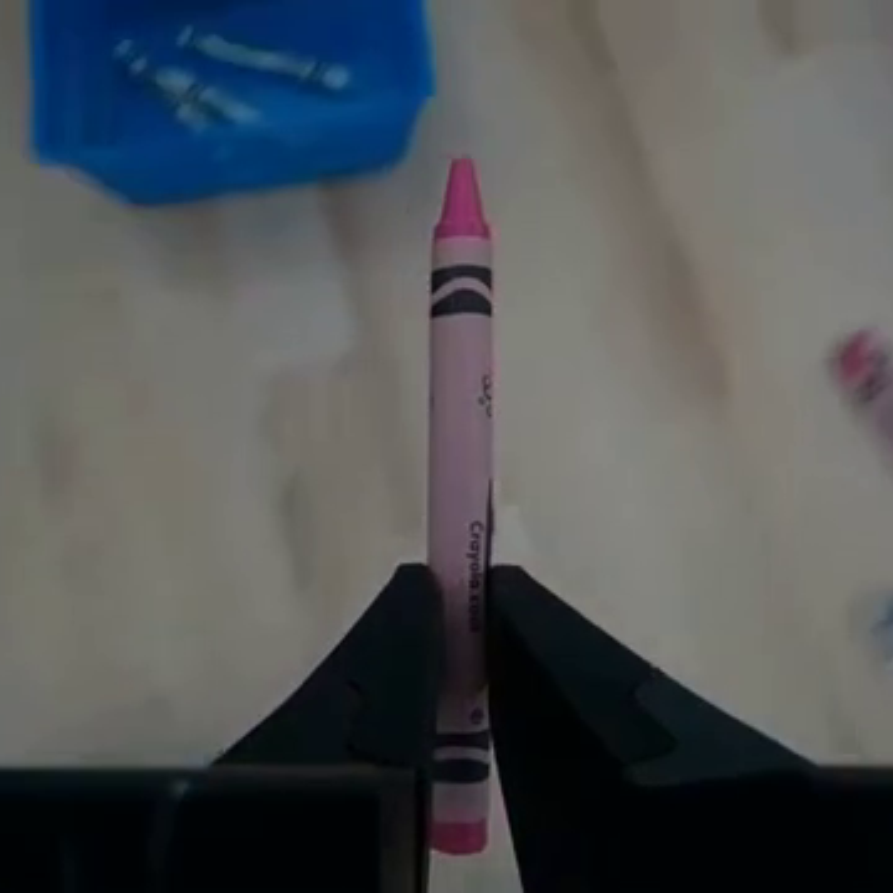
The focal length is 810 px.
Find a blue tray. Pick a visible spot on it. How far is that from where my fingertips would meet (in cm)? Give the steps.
Where the fingertips would meet: at (469, 588), depth ≈ 10.9 cm
Blue tray: at (323, 135), depth ≈ 30.5 cm
Forward = object depth - fingertip depth = 30.5 - 10.9 = 19.6 cm
Right of the fingertips ≈ -3.6 cm
Down from the fingertips ≈ -13.8 cm
Straight-line distance = √(forward² + right² + down²) = √(19.6² + (-3.6)² + (-13.8)²) = 24.2 cm
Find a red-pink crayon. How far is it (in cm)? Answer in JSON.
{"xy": [881, 393], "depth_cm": 30.9}
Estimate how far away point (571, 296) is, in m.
0.331
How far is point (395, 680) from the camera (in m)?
0.070
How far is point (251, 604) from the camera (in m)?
0.315
